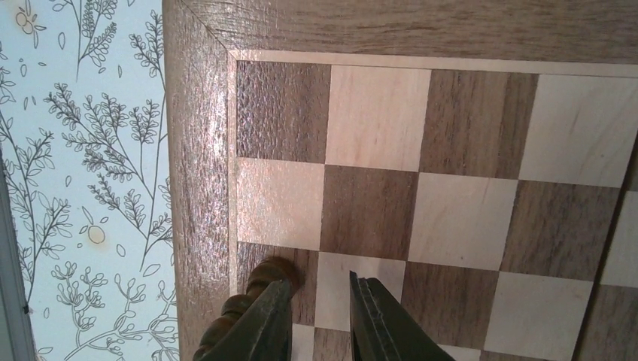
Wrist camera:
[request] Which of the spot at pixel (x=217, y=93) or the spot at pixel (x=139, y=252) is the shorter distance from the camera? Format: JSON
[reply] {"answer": "spot at pixel (x=217, y=93)"}
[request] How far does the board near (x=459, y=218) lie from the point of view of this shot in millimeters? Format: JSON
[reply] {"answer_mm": 103}
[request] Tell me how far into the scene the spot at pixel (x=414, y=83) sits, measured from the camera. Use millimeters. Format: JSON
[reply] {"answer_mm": 95}
